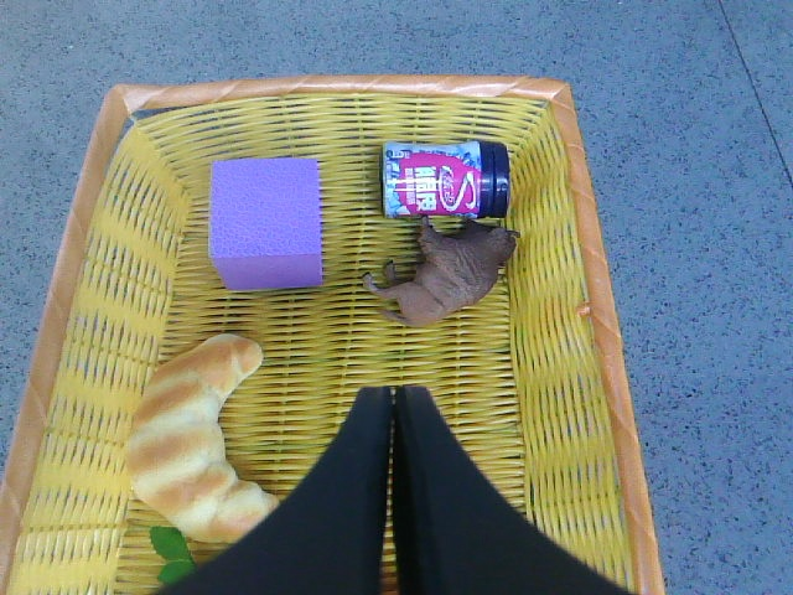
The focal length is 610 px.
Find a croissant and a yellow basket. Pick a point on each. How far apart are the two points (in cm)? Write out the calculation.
Croissant: pixel (182, 474), depth ≈ 30.8 cm
Yellow basket: pixel (522, 371), depth ≈ 36.1 cm
Offset across the image ≈ 18.7 cm
Depth offset = 36.1 − 30.8 = 5.3 cm
Distance = √(offset across the image² + depth offset²) = √(18.7² + 5.3²) = 19.4 cm
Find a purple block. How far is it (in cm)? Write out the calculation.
Position in the image: (265, 222)
Opposite edges: (265, 159), (265, 288)
Span in pixels = 288 − 159 = 129 px
Actual span ≈ 7.7 cm
Depth = focal length × actual span / span in pixels = 610 × 7.7 / 129 = 36.4 cm
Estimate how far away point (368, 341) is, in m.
0.375
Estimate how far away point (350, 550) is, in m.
0.063
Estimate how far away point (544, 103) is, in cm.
38.8
